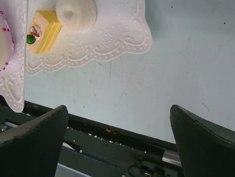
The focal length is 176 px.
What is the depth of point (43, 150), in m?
0.102
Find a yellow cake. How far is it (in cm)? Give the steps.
Pixel: (44, 31)
Edge pixels: (35, 53), (52, 10)
Size in pixels = √((52 − 35)² + (53 − 10)²) = 46 px
Physical size ≈ 7.2 cm
Distance = focal length × physical size / size in pixels = 176 × 7.2 / 46 = 27.5 cm
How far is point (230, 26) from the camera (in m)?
0.201
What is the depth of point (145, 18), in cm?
23.3
